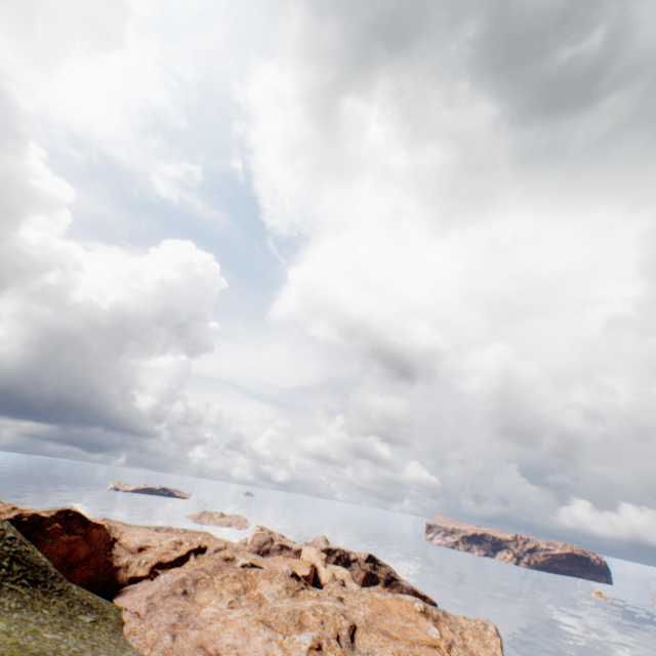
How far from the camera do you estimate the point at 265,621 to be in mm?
38562

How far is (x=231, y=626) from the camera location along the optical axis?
3378 cm

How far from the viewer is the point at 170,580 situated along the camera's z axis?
144 feet

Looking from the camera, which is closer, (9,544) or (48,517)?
(9,544)

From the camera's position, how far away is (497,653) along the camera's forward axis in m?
52.2

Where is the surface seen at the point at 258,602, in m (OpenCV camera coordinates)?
(-9.50, 37.64, 45.03)

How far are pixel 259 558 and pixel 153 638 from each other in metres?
52.5

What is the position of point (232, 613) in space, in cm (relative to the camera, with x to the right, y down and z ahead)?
(-1073, 3196, 3672)

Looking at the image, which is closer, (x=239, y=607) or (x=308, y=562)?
(x=239, y=607)

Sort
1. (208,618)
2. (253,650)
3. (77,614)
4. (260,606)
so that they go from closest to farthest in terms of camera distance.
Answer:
(77,614) → (253,650) → (208,618) → (260,606)

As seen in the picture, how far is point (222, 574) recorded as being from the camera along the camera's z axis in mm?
49719

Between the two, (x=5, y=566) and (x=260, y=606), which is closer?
(x=5, y=566)

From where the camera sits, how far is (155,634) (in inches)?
1116

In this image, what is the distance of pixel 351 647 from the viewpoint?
35188 mm

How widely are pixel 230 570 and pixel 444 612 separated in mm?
41911

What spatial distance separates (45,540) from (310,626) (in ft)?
107

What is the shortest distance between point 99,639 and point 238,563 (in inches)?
1443

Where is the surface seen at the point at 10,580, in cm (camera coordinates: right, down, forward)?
(-2494, 1986, 2578)

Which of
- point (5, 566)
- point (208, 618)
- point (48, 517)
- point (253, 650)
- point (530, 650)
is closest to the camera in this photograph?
point (5, 566)

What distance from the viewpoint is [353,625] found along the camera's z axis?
125 ft

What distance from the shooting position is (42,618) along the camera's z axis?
24469mm

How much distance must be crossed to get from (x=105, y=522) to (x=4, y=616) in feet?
167

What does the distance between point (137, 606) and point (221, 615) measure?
28.8 ft
